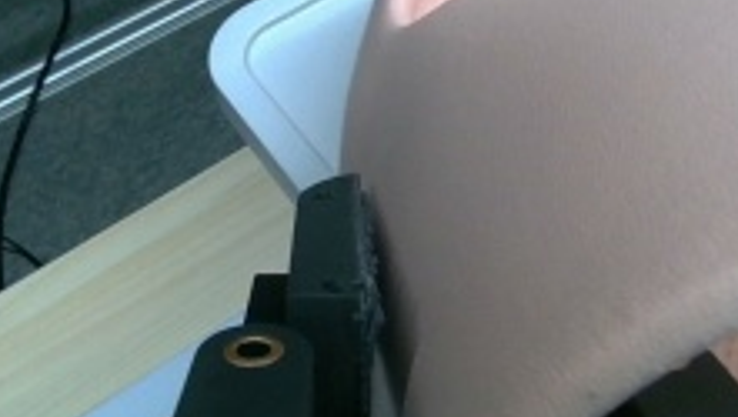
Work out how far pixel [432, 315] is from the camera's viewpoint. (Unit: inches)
approx. 3.2 in

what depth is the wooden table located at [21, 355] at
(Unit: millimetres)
approx. 352 mm

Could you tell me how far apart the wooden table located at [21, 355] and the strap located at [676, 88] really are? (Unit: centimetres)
approx. 35.6 cm

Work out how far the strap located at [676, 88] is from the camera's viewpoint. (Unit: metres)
approx. 0.068 m

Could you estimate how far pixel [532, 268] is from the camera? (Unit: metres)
approx. 0.071 m

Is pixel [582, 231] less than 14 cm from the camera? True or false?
true

